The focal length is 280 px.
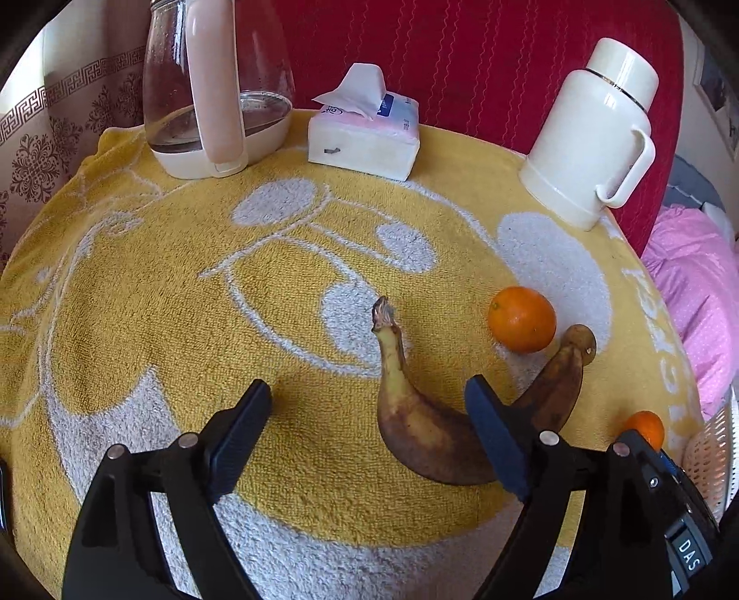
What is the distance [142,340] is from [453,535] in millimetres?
181

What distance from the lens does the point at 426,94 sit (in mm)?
501

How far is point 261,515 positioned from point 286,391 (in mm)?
59

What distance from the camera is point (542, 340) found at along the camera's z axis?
0.442 ft

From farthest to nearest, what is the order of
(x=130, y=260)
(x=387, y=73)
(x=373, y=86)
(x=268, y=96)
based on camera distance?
(x=387, y=73), (x=373, y=86), (x=268, y=96), (x=130, y=260)

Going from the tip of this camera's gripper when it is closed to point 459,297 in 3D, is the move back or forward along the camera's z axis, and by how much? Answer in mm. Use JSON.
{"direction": "forward", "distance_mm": 32}

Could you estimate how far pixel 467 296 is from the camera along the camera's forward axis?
164 mm

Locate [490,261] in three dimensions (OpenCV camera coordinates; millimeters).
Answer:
(89, -31, 188)

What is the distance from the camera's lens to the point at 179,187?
19.2cm

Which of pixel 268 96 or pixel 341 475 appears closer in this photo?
pixel 341 475

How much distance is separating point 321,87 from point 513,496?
71.5 cm

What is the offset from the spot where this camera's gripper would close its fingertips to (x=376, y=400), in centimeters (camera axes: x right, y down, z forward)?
(0.5, 0.9, -0.5)

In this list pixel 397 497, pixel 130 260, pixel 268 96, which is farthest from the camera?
pixel 268 96

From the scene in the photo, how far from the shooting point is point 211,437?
7.1 centimetres

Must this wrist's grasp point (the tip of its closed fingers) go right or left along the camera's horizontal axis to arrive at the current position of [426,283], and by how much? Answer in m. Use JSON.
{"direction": "right", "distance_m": 0.035}

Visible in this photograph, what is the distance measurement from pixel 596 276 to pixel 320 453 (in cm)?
27.8

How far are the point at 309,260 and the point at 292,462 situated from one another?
0.351 ft

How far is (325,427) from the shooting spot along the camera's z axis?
11.5 centimetres

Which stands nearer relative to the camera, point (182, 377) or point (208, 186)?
point (182, 377)

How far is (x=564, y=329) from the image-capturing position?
0.167 m

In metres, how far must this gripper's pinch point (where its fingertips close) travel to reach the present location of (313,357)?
0.027

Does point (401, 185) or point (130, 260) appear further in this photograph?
point (401, 185)

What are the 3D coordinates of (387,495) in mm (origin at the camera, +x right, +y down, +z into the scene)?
(9, 82, 101)

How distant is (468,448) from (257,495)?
9.0cm

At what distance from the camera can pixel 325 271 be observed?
156mm

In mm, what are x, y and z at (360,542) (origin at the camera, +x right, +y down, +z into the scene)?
(-2, 99, 88)

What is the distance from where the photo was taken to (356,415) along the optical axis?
12.1 centimetres
